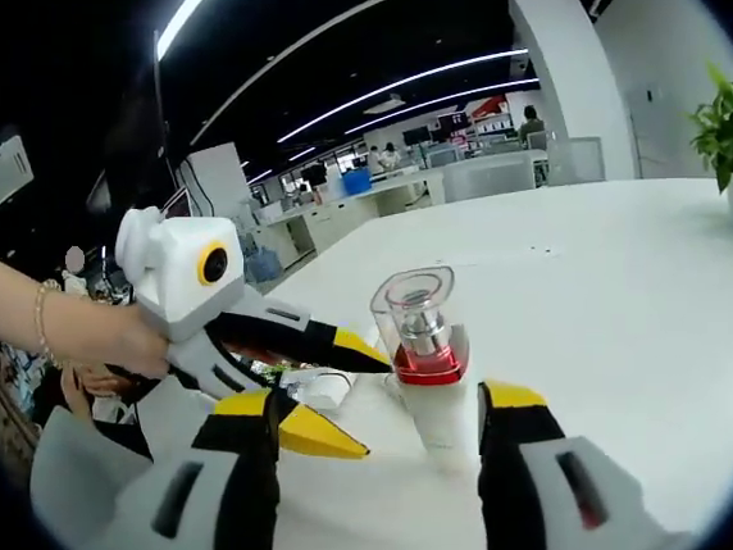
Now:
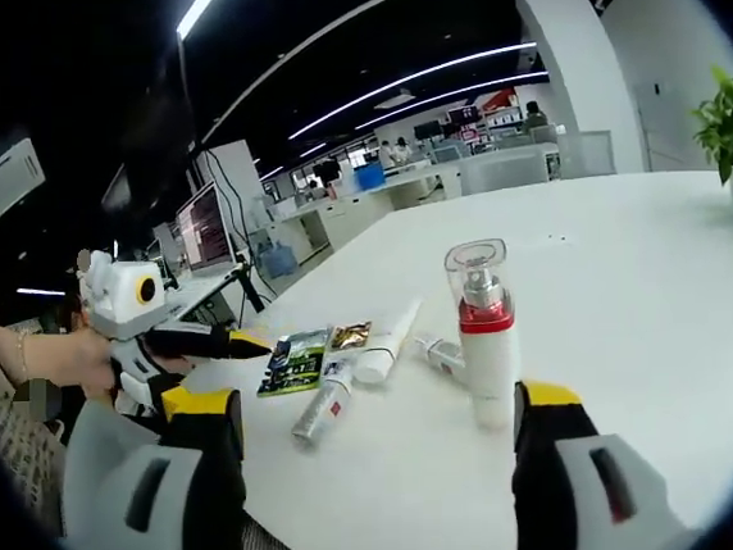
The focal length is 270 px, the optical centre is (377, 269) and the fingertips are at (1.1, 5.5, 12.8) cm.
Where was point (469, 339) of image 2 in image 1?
[413, 390]
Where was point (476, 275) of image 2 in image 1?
[411, 317]
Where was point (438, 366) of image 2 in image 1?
[396, 395]
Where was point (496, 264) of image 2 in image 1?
[441, 301]
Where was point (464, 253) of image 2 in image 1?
[398, 287]
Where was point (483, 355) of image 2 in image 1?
[432, 406]
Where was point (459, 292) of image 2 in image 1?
[394, 338]
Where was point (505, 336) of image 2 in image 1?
[456, 387]
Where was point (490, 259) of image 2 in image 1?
[433, 295]
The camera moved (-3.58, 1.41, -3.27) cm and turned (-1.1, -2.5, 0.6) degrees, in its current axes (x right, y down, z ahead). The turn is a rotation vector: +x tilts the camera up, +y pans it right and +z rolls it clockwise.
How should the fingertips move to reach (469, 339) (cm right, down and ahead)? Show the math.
In image 1: (413, 390)
Lens distortion: too large to triangulate
Estimated depth ≈ 16.3 cm
Right of the camera ≈ 6.0 cm
Down from the camera ≈ 4.5 cm
Offset = (right, down, depth) − fingertips = (6.0, 4.5, 16.3) − (1.1, 5.5, 12.8) = (4.9, -1.0, 3.5) cm
Is that point where the fingertips would close? no
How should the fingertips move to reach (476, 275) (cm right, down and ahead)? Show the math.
In image 1: (411, 317)
Lens distortion: small
Corrected for the turn = (411, 317) rotated by (1.1, 2.5, -0.6) degrees = (423, 312)
Shift in x = 423 − 476 = -53 px
Pixels from centre = 423 − 377 = 46 px
Depth = (focal length × move right − pixels from centre × move ahead) / shift = (270 × (-3.58) − 46 × (-3.27)) / (-53) = (-966.6 − (-150.42)) / (-53) = -816.18 / (-53) = 15.4 cm
Right of the camera ≈ 5.9 cm
Down from the camera ≈ 0.3 cm
Offset = (right, down, depth) − fingertips = (5.9, 0.3, 15.4) − (1.1, 5.5, 12.8) = (4.8, -5.2, 2.6) cm
Is that point where the fingertips would close? no
